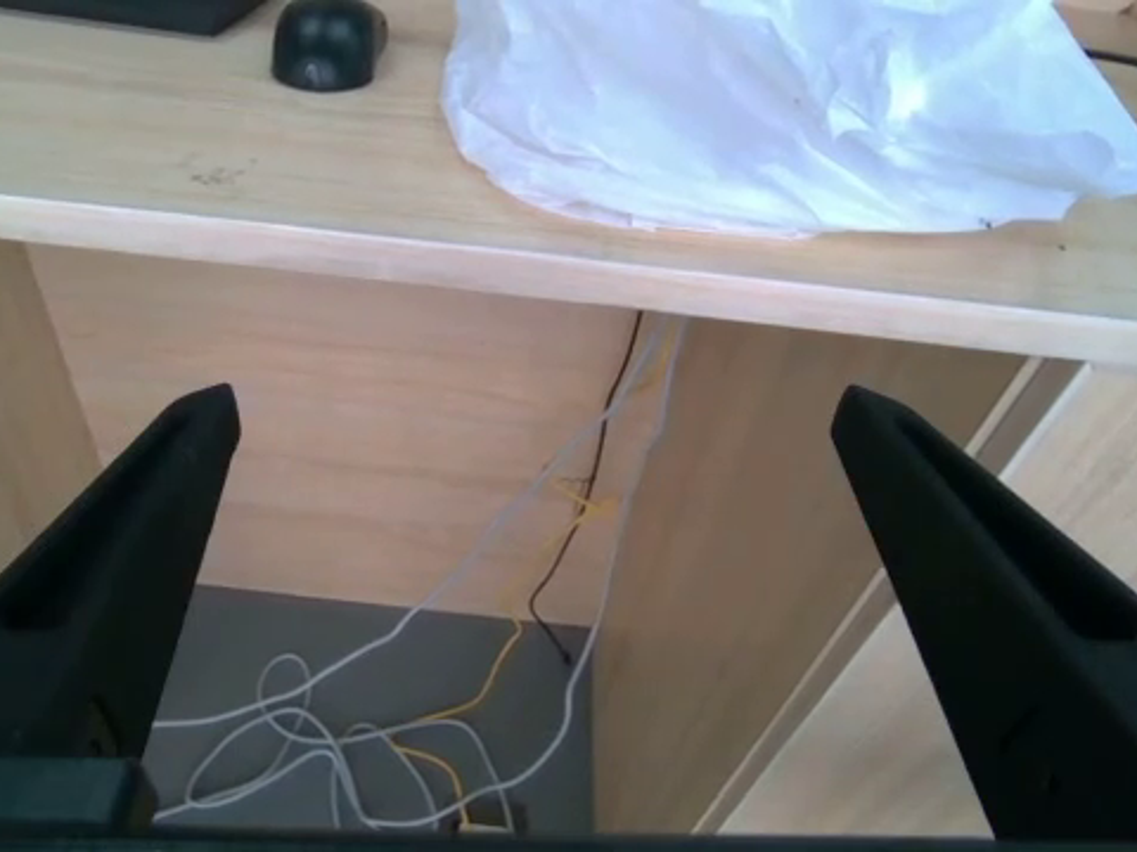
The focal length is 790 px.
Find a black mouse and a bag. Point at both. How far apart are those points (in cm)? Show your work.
Black mouse: pixel (330, 43), depth ≈ 37.2 cm
Bag: pixel (773, 117), depth ≈ 26.7 cm
Difference across the image ≈ 18.7 cm
Depth difference = 37.2 − 26.7 = 10.5 cm
Total distance = √(difference across the image² + depth difference²) = √(18.7² + 10.5²) = 21.4 cm
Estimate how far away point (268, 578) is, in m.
1.225
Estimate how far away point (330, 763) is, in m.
1.078
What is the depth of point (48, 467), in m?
0.940
